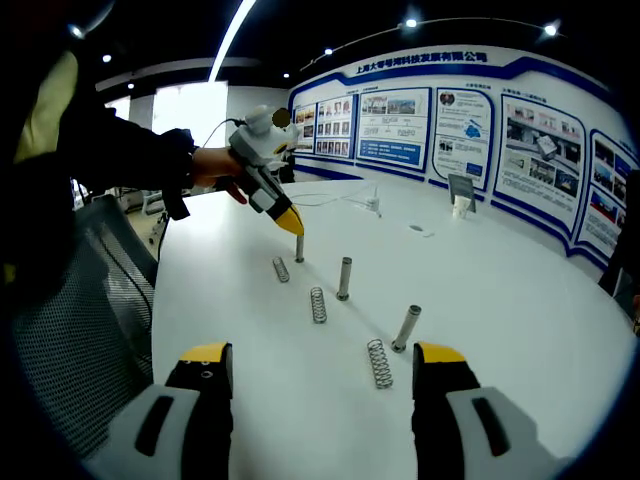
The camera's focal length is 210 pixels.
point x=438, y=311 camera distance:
24.8 centimeters
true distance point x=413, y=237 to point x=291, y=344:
39.1 centimeters
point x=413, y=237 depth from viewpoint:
47.4 centimeters
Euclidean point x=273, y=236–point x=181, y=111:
476.1 centimeters
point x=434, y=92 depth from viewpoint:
160.0 centimeters
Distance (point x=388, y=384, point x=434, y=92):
260.1 centimeters
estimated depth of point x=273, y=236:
43.1 centimeters
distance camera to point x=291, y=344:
19.8 centimeters
